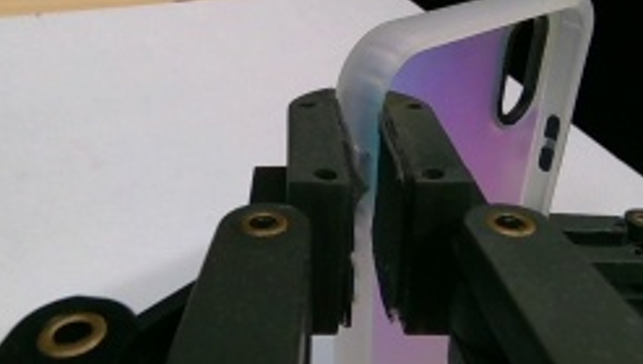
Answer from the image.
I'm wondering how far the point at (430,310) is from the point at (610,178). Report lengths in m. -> 0.466 meters.
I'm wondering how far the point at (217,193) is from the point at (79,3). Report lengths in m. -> 0.216 meters.
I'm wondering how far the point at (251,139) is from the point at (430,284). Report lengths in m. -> 0.285 meters.
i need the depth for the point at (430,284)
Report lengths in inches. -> 3.4 inches.
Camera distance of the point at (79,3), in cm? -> 42.1 centimeters.
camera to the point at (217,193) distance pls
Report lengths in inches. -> 12.5 inches.
